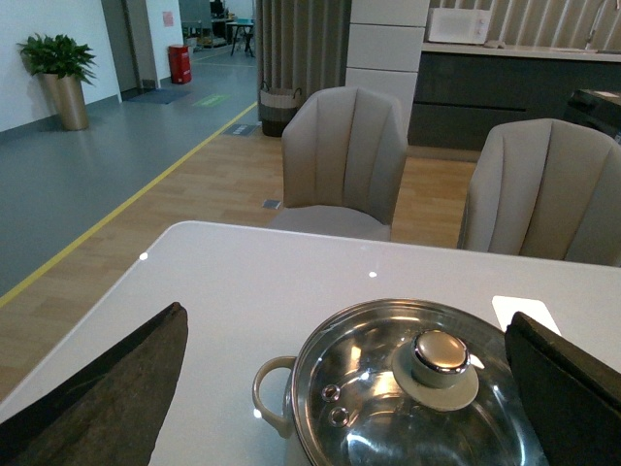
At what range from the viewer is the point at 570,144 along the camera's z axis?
3.396 ft

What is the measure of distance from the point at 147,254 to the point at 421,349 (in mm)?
605

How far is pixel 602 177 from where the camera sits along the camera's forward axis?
1.015 m

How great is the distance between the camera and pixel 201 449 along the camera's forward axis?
0.423m

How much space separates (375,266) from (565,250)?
0.743 meters

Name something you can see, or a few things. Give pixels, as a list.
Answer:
- pot [277, 383]

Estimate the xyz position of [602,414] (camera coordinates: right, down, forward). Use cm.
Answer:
(5.4, 3.2, 7.1)

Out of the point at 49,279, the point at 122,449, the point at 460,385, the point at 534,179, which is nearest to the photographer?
the point at 122,449

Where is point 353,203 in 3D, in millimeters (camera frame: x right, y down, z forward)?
(172, -139, 1544)

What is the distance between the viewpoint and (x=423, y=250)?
79.3 cm

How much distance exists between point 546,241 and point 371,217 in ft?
1.977

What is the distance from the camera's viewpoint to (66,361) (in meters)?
0.522

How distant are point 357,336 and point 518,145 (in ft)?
2.969

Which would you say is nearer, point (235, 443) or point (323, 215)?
point (235, 443)

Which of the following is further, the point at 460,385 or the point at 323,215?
the point at 323,215

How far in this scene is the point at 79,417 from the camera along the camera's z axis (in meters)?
0.062

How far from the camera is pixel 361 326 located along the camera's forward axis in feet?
1.344

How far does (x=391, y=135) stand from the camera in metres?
1.310
